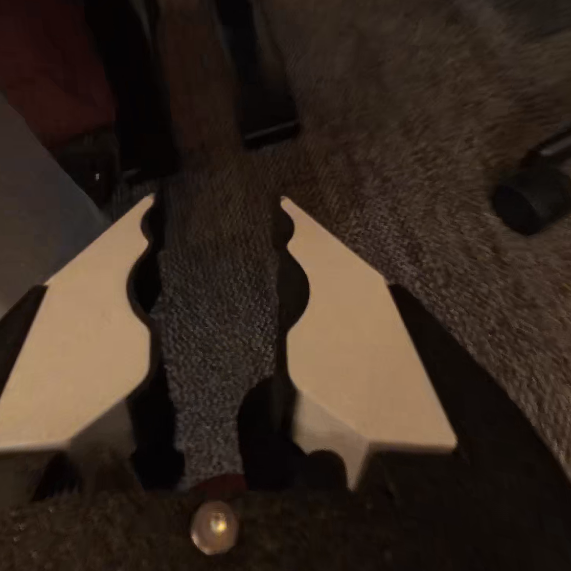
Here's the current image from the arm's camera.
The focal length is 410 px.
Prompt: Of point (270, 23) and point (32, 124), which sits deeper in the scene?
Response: point (270, 23)

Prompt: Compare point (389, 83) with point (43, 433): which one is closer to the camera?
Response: point (43, 433)

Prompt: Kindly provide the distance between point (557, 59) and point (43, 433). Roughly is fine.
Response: roughly 68 cm

